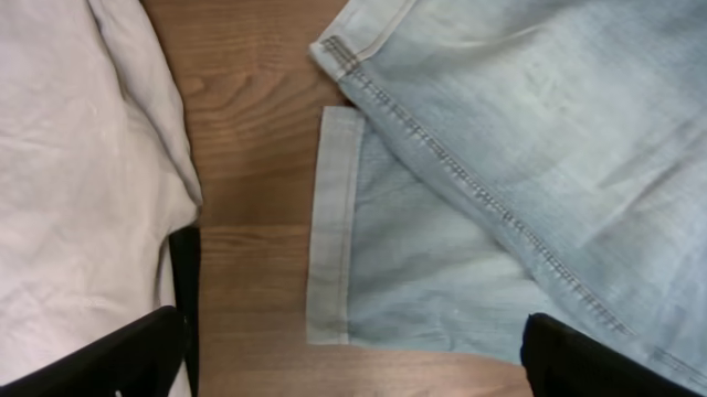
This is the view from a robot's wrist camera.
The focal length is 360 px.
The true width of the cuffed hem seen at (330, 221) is 3.4 cm.
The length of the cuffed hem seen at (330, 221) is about 20.6 cm.
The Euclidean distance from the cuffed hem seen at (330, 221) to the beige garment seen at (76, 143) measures 19.7 cm.
